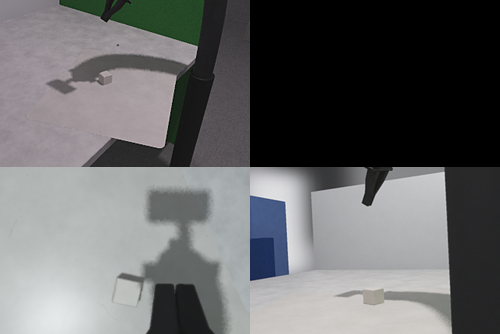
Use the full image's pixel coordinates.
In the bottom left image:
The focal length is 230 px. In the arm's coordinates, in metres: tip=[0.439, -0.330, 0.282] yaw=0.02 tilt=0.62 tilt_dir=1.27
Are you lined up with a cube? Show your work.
Cube: at (126, 292)
Where the gripper would land if lowered vertically: (129, 285)
Offset right in the picture ≈ -0.004 m
Offset up in the picture ≈ -0.010 m
Picture right, in the arm's axes = (cos(yaw), sin(yaw)) = (cos(0.02), sin(0.02)) = (1.000, 0.020)
Picture up, in the arm's axes = (-sin(yaw), cos(yaw)) = (-0.020, 1.000)
Move = offset right * picture right + offset up * picture up = -0.004 * (1.000, 0.020) + (-0.010) * (-0.020, 1.000) = (-0.004, -0.010) m
Goal = tip + move = (0.439, -0.330) + (-0.004, -0.010) = (0.435, -0.340) m
Distance to move = sqrt((-0.004)^2 + (-0.010)^2) = 0.011 m
Lined up (within 0.02 m)? 0.011 < 0.02, so yes
